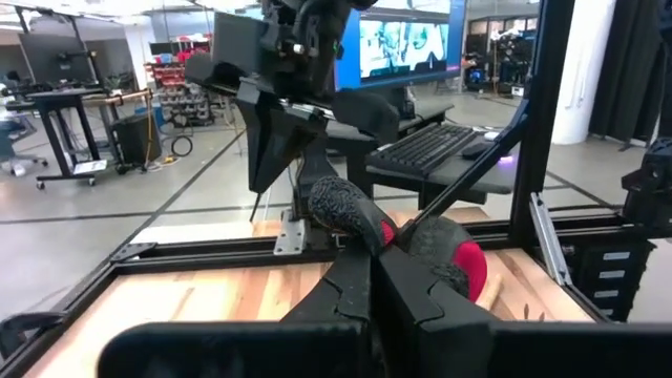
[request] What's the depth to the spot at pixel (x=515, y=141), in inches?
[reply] ~21.2 in
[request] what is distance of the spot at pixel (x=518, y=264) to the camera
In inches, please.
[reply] ~22.1 in
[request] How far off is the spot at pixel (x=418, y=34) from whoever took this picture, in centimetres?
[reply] ~102.8 cm
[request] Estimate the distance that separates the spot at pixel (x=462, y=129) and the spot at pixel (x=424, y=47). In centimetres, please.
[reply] ~28.5 cm
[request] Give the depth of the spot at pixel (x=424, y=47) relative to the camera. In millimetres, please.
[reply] ~1072 mm
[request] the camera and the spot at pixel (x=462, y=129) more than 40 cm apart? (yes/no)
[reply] yes
